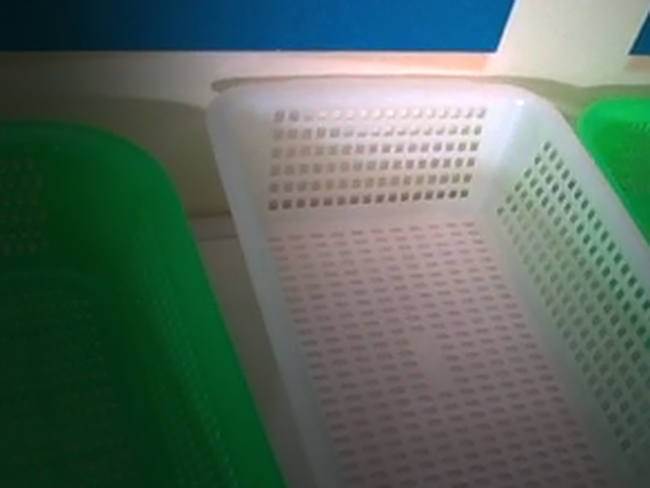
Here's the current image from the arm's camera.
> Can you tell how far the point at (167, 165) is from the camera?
64.2 cm
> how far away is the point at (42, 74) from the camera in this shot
56.3 cm
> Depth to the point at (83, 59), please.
56.3 cm
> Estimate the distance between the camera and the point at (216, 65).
59.3 cm
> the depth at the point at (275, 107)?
60.6 cm
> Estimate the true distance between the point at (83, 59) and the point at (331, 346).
23.4 cm
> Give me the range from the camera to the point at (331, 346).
58.7 cm
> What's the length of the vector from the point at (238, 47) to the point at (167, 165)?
10.5 cm
